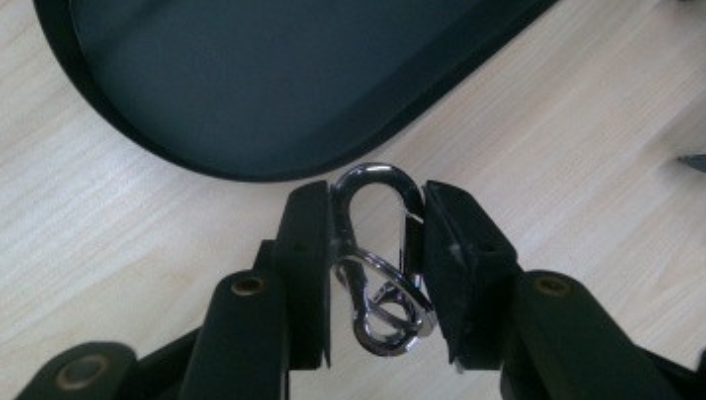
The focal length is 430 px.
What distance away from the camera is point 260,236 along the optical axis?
19.0 centimetres

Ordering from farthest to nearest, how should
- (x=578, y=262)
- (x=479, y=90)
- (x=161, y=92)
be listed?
1. (x=578, y=262)
2. (x=479, y=90)
3. (x=161, y=92)

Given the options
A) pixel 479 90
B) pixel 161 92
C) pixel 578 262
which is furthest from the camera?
pixel 578 262

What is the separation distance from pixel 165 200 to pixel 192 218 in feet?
0.045

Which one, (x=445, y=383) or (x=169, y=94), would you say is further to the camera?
(x=445, y=383)

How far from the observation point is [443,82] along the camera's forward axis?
0.662ft

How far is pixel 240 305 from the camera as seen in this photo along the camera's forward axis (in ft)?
0.217

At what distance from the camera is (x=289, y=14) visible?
0.182 meters

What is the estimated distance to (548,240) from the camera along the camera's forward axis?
0.224m

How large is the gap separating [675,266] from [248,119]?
0.796 ft

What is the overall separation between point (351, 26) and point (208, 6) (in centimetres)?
6.1

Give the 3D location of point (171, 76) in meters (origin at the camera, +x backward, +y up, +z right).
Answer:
(-0.174, 0.051, -0.076)

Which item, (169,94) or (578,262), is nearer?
(169,94)

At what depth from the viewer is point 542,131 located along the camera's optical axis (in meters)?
0.217

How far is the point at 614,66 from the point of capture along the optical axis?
224 millimetres

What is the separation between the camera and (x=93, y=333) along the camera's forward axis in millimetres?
177

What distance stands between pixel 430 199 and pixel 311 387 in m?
0.140

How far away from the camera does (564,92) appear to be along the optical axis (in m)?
0.218

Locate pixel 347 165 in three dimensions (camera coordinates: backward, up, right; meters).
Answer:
(-0.194, 0.016, -0.003)

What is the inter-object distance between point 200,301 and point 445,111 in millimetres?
142

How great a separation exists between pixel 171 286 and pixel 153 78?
0.289 feet

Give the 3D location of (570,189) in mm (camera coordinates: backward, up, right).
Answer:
(-224, 6, 111)

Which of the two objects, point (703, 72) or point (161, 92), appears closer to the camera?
point (161, 92)
